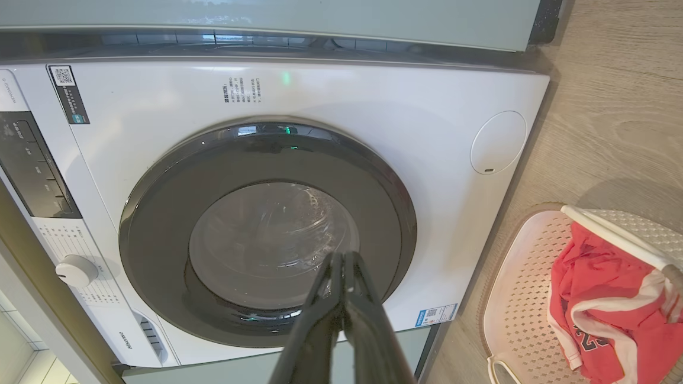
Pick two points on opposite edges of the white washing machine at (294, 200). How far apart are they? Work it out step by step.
Actual size ≈ 81.8 cm
Endpoints: (25, 216), (506, 188)
Size in the image = √((506 - 25)² + (216 - 188)²) = 482 px
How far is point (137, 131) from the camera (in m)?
0.388
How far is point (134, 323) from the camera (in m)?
0.558
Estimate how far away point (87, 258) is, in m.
0.468
